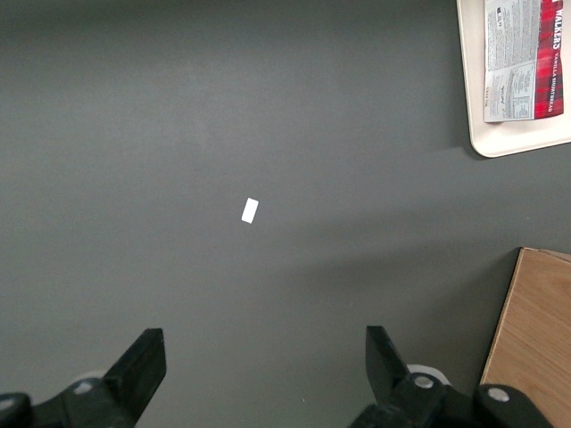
- How do the spot at x=138, y=389 and the spot at x=13, y=257 compare, which is closer to the camera?
- the spot at x=138, y=389
- With the spot at x=519, y=95 as zero, what's the depth of the spot at x=132, y=145? Roughly is fine. Spell it out.
- seven centimetres
- Depth estimate for the spot at x=477, y=28, please. Roughly is fine. Spell it out.
- fifty centimetres
- The spot at x=13, y=257 to the spot at x=138, y=389, how far? Roughly is fine. Spell it out.
- fifty-eight centimetres
- Please verify whether the lens is less than 100 centimetres from the spot at x=356, y=44.
- yes
- What's the distance between the spot at x=85, y=318 and the spot at x=519, y=95? Roughly is fine. Spell it out.
- seventy-four centimetres
- Could you estimate how far the spot at x=85, y=318 is from the camera? Roughly is fine. Spell it out.
- fifty-eight centimetres
- Could you tell me how far apart the spot at x=477, y=28 and the spot at x=356, y=44 really are? Roughly is fine. Spell it out.
- eighteen centimetres
